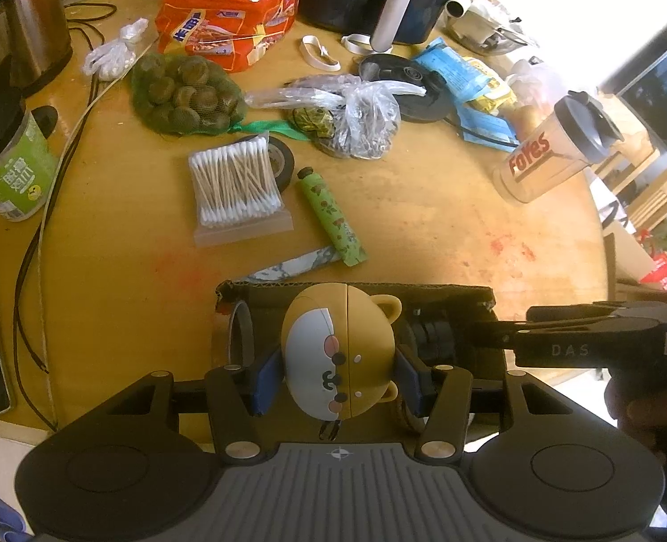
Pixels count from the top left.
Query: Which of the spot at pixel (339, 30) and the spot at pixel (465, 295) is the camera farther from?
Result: spot at pixel (339, 30)
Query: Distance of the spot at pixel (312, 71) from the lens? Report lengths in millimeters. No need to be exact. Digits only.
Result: 411
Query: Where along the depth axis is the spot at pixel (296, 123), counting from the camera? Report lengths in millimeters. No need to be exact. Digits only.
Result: 352
